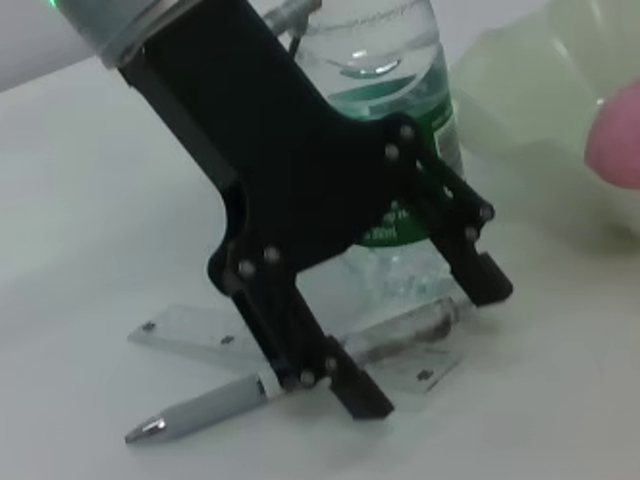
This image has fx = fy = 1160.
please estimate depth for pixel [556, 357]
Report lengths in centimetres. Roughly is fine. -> 44
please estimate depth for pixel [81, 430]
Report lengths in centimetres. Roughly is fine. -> 47
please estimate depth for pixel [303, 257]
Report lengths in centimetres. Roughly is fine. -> 38
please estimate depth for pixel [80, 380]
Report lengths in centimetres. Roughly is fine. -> 50
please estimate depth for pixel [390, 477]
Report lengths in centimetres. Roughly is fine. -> 40
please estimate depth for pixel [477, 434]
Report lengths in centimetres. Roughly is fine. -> 41
